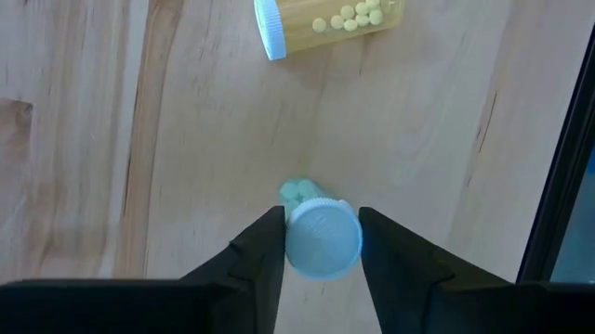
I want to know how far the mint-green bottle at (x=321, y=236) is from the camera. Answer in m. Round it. 0.09 meters
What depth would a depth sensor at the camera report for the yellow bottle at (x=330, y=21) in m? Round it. 0.14 meters
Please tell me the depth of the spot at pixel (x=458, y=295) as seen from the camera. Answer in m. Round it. 0.05 meters
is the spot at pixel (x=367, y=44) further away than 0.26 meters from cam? nope
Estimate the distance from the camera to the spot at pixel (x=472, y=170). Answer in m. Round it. 0.17 meters
